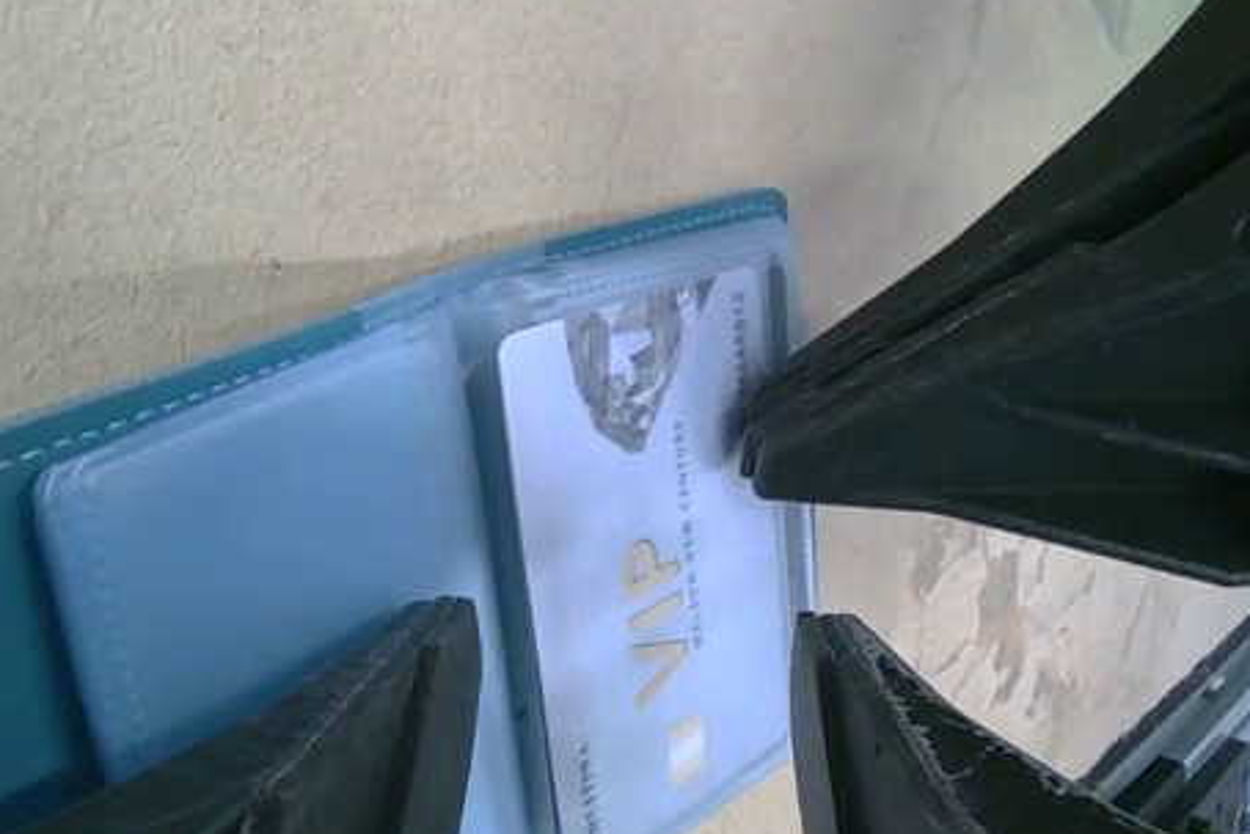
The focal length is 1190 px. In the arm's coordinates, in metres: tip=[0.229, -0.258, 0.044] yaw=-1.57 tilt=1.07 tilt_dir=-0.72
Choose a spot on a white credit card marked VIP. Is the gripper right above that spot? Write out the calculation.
White credit card marked VIP: pixel (648, 527)
Going straight down, the gripper lands at: (511, 600)
Offset right in the picture ≈ 0.025 m
Offset up in the picture ≈ 0.007 m
Picture right, in the arm's axes = (cos(yaw), sin(yaw)) = (cos(-1.57), sin(-1.57)) = (0.001, -1.000)
Picture up, in the arm's axes = (-sin(yaw), cos(yaw)) = (1.000, 0.001)
Move = offset right * picture right + offset up * picture up = 0.025 * (0.001, -1.000) + 0.007 * (1.000, 0.001) = (0.007, -0.025) m
Goal = tip + move = (0.229, -0.258) + (0.007, -0.025) = (0.236, -0.283) m
Distance to move = sqrt(0.007^2 + (-0.025)^2) = 0.026 m
Lined up (within 0.02 m)? 0.026 >= 0.02, so no
